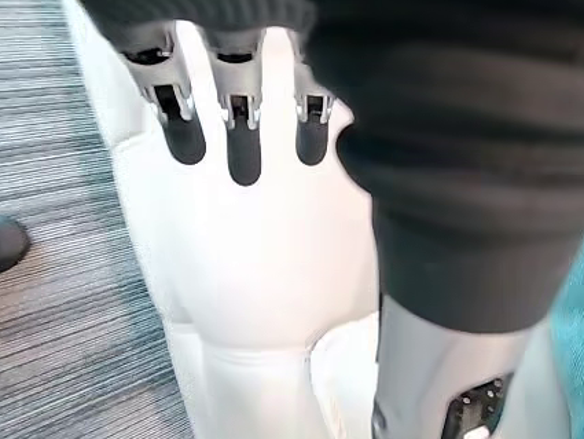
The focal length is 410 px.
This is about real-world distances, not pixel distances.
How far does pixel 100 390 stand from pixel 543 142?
62.4 centimetres

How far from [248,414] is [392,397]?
0.281m

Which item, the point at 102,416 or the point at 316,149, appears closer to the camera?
the point at 316,149

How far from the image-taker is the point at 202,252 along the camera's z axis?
32.4 cm

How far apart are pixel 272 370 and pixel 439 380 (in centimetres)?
24.7

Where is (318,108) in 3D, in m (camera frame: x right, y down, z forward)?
(0.010, -0.041, 0.160)

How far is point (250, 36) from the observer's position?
0.398 ft

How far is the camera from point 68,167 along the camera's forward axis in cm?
59.2

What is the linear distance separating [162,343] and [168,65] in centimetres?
53.2

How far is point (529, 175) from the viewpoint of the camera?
0.049 metres

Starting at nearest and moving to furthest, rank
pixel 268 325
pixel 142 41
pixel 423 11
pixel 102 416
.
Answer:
pixel 423 11 < pixel 142 41 < pixel 268 325 < pixel 102 416

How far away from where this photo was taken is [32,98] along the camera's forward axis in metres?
0.590

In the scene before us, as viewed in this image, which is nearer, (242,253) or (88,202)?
(242,253)

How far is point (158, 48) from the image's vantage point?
0.409ft

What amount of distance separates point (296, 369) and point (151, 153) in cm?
21.6

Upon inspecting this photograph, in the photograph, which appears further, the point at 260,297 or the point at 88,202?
the point at 88,202

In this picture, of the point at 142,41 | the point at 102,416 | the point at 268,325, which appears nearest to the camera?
the point at 142,41

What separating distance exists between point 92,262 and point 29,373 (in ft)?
0.505

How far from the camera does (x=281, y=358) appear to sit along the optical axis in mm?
285

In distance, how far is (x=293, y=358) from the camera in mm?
279

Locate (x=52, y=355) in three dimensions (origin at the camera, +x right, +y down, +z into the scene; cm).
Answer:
(-30.3, 17.4, 53.9)

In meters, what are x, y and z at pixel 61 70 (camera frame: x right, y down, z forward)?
(-0.314, -0.200, 0.611)

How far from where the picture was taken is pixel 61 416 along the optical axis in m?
0.530
